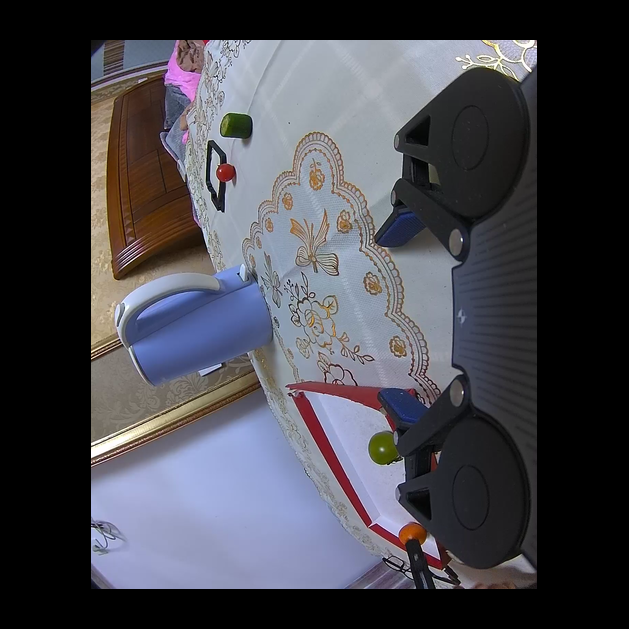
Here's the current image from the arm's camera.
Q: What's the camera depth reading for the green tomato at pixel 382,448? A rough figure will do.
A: ~21 centimetres
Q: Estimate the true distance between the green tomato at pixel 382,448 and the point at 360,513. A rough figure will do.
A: ~25 centimetres
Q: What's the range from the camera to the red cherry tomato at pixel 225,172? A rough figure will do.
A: ~30 centimetres
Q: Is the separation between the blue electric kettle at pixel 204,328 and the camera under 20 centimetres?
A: no
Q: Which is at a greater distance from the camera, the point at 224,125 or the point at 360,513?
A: the point at 360,513
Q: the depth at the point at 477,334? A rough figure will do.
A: ~5 centimetres
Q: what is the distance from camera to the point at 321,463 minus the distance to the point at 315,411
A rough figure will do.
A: ~16 centimetres
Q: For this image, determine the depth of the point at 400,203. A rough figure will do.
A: ~9 centimetres
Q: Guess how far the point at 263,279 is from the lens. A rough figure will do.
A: ~36 centimetres
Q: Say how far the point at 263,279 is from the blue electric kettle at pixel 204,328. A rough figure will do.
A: ~11 centimetres
